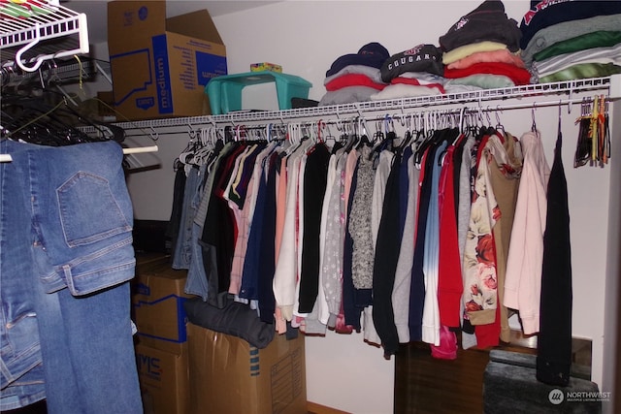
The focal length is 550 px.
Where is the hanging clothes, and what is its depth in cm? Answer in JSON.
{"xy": [556, 282], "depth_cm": 165.6}
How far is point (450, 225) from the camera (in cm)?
172.9
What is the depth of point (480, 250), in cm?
171.1
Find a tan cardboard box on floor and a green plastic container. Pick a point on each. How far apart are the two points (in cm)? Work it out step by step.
Tan cardboard box on floor: pixel (159, 305), depth ≈ 248.6 cm
Green plastic container: pixel (238, 81), depth ≈ 251.3 cm
Gap across the image ≈ 108.0 cm
Depth gap = 251.3 - 248.6 = 2.7 cm
Straight-line distance = sqrt(gap across the image^2 + depth gap^2) = sqrt(108.0^2 + 2.7^2) = 108.0 cm
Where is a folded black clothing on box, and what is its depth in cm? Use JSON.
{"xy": [231, 321], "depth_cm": 229.9}
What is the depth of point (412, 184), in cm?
180.7
